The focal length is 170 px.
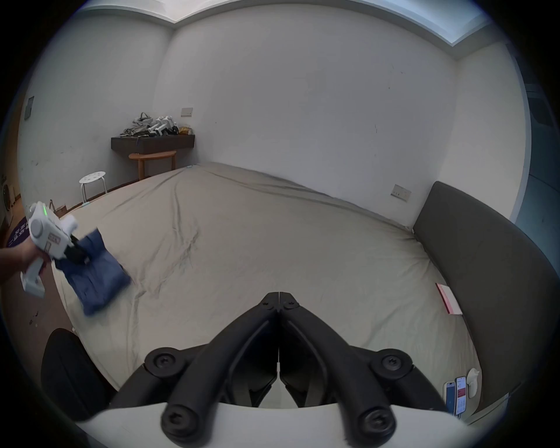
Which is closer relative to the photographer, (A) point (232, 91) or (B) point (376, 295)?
(B) point (376, 295)

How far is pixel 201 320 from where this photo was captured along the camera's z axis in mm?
298

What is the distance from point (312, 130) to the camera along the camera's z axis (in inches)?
44.78

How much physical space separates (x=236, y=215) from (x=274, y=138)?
0.865 metres

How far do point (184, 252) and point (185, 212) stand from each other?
25.8 cm

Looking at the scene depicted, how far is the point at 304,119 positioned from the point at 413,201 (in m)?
1.131

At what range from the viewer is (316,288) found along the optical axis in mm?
465

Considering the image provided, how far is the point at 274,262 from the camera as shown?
1.713 feet

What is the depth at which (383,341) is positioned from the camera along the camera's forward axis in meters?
0.322

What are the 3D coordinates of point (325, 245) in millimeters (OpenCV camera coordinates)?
(190, 89, 677)

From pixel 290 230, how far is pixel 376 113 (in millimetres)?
1123

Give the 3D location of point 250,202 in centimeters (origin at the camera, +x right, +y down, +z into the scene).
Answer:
(-15.9, -11.5, 86.5)

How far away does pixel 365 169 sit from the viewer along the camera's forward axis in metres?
1.144

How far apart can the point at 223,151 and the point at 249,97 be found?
55.3 cm

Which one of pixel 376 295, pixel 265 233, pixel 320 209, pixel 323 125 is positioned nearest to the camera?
pixel 376 295

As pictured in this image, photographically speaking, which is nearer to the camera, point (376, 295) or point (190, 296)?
point (190, 296)

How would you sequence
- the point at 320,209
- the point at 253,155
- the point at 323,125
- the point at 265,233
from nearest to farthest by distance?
1. the point at 265,233
2. the point at 320,209
3. the point at 323,125
4. the point at 253,155

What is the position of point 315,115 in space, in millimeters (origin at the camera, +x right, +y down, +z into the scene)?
(272, -835, 1077)

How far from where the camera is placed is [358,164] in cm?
114.8

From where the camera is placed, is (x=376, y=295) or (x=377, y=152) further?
(x=377, y=152)

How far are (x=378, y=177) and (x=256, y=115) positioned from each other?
1.122 metres

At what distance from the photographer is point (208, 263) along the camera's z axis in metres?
0.450

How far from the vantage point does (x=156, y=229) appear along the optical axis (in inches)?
19.66
